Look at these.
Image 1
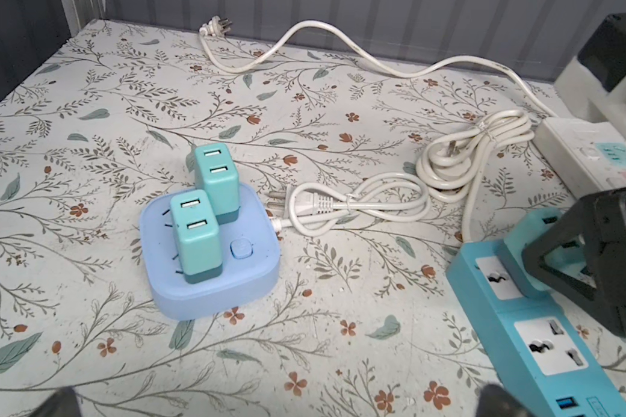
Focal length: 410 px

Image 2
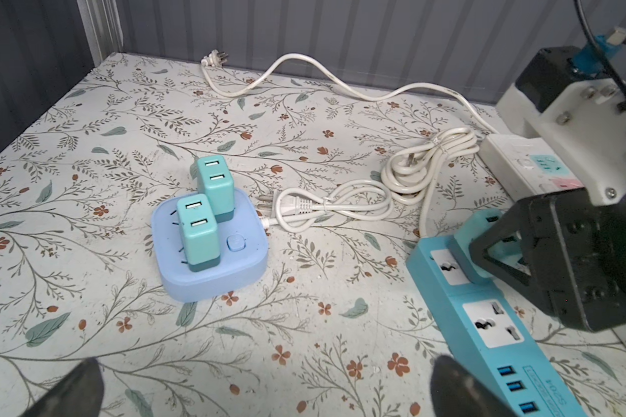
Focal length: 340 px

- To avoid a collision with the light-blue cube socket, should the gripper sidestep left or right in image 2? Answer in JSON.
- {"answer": "right"}
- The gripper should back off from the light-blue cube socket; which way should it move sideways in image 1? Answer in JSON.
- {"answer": "right"}
